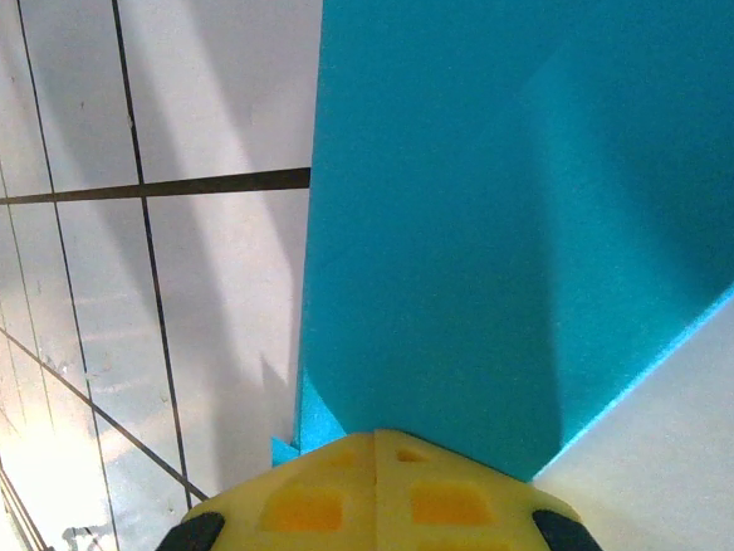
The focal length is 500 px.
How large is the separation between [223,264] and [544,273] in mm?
85

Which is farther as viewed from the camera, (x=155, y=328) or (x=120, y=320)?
(x=120, y=320)

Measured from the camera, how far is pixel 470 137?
64mm

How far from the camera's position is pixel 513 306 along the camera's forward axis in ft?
0.218

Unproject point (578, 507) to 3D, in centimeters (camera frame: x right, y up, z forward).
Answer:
(2.9, -3.2, 6.8)

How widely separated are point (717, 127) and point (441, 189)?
0.104ft

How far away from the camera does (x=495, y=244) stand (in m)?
0.066

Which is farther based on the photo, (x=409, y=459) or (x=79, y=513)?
(x=79, y=513)

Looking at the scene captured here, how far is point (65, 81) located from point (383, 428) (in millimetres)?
177

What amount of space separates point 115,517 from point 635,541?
0.261 meters

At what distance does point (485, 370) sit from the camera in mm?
72

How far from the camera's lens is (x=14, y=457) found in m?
0.478

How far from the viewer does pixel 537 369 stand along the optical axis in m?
0.066

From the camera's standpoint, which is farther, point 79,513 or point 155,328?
point 79,513

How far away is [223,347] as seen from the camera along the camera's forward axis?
0.133m

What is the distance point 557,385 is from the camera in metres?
0.065

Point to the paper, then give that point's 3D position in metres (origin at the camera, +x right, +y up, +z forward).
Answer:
(514,195), at (0.019, 0.010, 0.063)

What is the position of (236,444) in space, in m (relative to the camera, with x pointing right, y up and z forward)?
(-0.036, -0.047, 0.138)
